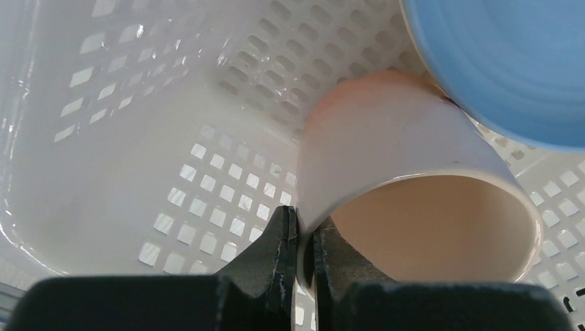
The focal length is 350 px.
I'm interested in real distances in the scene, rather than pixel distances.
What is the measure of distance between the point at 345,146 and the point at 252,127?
0.095 meters

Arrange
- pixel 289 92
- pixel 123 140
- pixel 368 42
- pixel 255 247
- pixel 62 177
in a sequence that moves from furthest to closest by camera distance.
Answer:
pixel 289 92 → pixel 368 42 → pixel 123 140 → pixel 62 177 → pixel 255 247

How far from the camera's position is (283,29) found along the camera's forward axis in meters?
0.168

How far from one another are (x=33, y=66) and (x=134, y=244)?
7.6 centimetres

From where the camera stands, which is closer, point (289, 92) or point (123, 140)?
point (123, 140)

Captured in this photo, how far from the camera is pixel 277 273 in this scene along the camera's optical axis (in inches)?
3.03

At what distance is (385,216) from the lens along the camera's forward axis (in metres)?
0.169

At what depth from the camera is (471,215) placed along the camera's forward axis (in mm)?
148

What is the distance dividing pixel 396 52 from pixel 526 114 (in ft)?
0.221

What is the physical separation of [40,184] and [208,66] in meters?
0.097

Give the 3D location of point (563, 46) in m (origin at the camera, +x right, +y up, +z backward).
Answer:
(0.126, 0.056, -0.153)

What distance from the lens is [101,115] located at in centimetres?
12.8

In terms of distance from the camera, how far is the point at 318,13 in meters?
0.163

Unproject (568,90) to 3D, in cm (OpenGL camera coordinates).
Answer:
(13.2, 3.6, -15.7)

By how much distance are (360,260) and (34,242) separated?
0.342 feet

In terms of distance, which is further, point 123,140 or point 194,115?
point 194,115

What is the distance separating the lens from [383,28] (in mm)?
166

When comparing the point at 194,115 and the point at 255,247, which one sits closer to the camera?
the point at 255,247

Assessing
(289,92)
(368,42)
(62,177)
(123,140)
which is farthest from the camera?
(289,92)

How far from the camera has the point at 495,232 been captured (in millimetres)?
137

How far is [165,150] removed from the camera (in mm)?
166

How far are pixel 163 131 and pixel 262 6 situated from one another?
0.243 feet

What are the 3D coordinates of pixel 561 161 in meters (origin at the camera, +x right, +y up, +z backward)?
(0.162, 0.002, -0.197)
